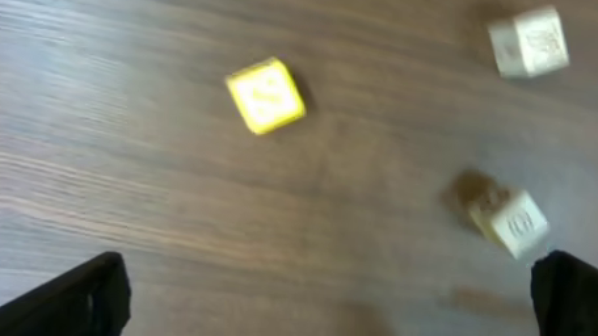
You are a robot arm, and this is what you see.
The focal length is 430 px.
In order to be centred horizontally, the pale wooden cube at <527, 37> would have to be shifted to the left.
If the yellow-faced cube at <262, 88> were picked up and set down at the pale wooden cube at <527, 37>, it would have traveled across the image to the right.
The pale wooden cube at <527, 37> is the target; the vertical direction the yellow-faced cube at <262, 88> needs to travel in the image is up.
